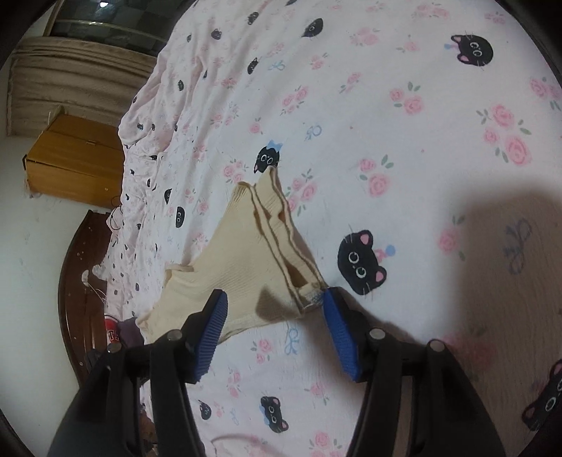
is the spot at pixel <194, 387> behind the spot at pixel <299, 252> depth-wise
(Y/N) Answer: Y
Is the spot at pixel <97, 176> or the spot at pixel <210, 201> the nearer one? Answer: The spot at pixel <210, 201>
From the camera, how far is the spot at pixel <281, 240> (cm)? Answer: 13.9 centimeters
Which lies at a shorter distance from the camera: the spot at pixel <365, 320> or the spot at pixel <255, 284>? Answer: The spot at pixel <365, 320>
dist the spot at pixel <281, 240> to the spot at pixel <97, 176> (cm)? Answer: 192.5 centimeters
